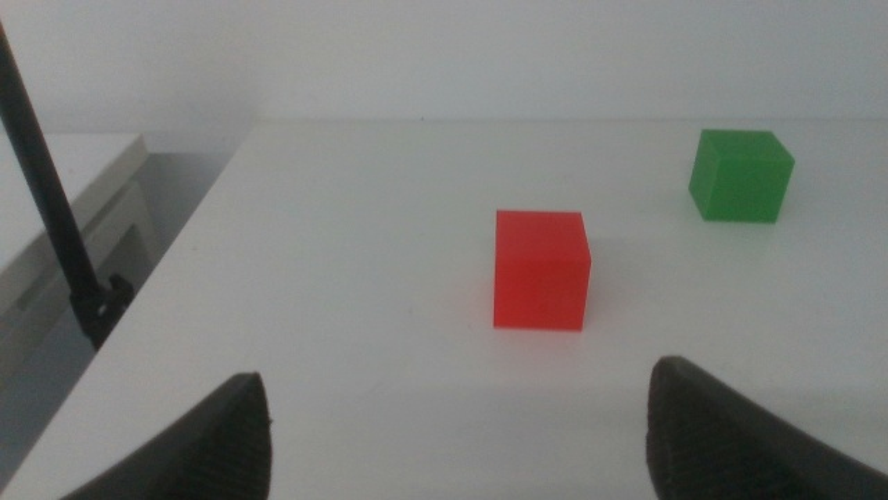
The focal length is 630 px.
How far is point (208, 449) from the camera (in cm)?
9.2
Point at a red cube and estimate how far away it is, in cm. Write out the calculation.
Location: (541, 271)
Opposite edges: (540, 329), (544, 211)
Size in pixels = sqrt((544 - 540)^2 + (329 - 211)^2) = 118 px
True size: about 7.0 cm
Distance = focal length * true size / size in pixels = 630 * 7.0 / 118 = 37.4 cm
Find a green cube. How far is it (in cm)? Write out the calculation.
Location: (743, 177)
Opposite edges: (692, 174), (789, 178)
Size in pixels = sqrt((789 - 692)^2 + (178 - 174)^2) = 97 px
True size: about 6.8 cm
Distance = focal length * true size / size in pixels = 630 * 6.8 / 97 = 44.2 cm
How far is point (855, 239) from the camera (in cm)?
44.5
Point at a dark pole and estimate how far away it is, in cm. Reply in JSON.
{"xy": [49, 196], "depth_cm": 44.4}
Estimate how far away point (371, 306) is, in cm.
39.0
